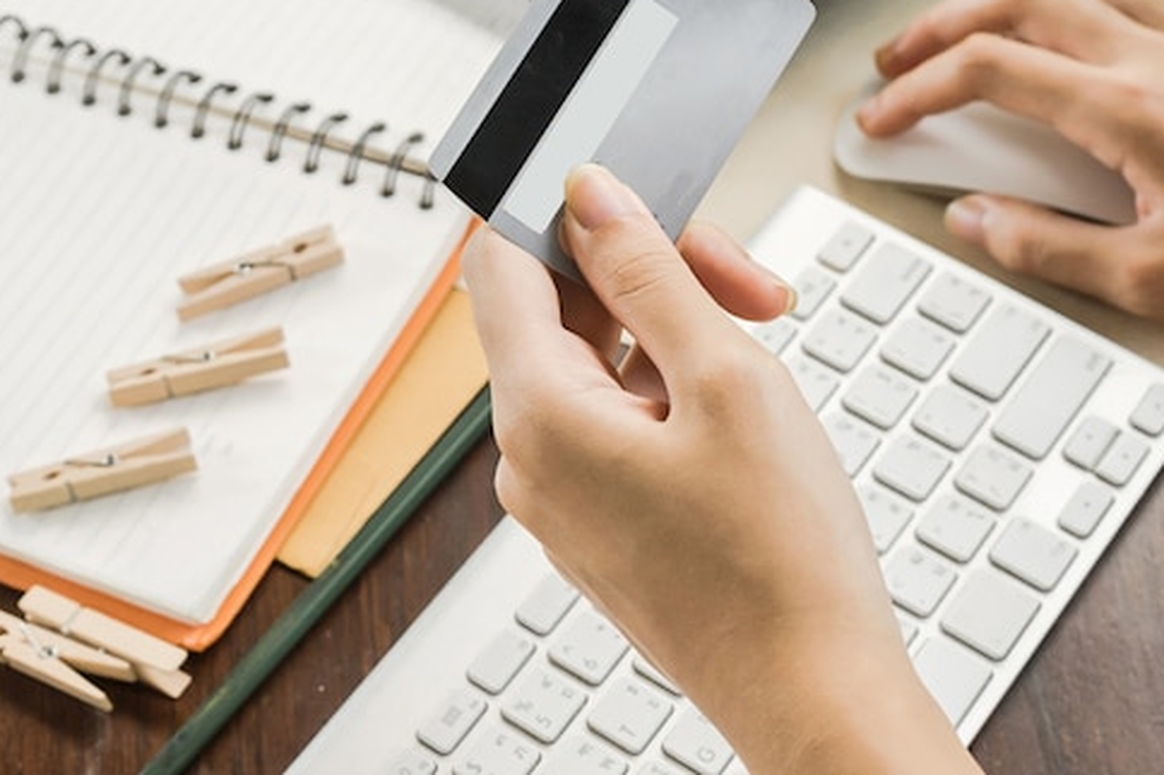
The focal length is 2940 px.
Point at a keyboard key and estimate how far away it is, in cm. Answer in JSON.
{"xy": [1052, 395], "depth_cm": 86.3}
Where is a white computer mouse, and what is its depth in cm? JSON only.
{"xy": [987, 162], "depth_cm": 92.4}
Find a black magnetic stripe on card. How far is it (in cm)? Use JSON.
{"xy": [563, 49], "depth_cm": 76.5}
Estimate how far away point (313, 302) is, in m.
0.892
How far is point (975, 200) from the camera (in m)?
0.913
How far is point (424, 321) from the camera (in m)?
0.896
